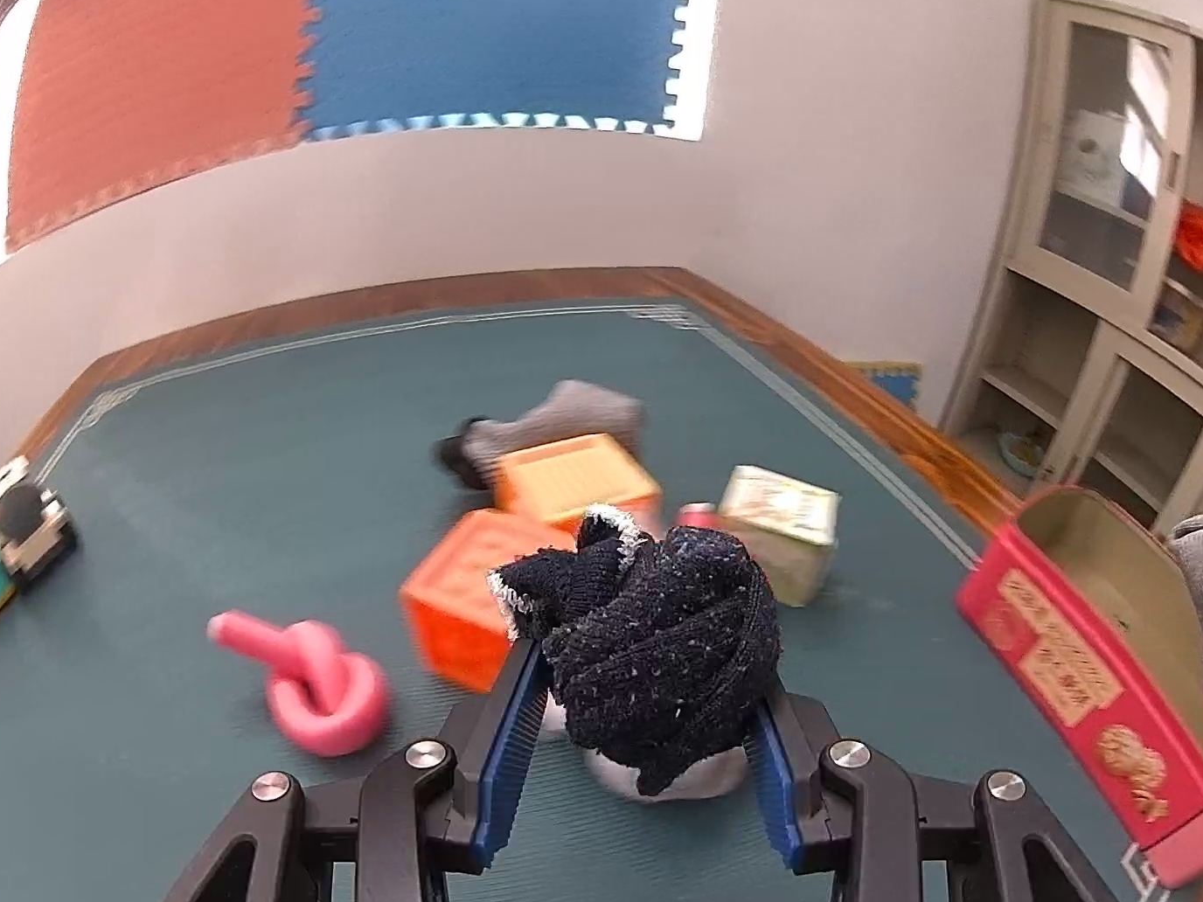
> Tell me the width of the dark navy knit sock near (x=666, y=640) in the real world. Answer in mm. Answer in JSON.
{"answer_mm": 50}
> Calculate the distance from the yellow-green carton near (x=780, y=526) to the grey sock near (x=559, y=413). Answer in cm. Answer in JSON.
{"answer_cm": 12.4}
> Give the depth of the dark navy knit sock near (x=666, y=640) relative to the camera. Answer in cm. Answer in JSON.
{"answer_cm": 9.9}
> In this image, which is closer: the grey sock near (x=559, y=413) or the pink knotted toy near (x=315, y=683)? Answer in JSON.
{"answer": "pink knotted toy"}
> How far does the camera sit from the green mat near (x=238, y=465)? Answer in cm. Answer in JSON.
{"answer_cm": 30.4}
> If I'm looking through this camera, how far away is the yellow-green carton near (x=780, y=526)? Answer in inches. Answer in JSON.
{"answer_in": 9.4}
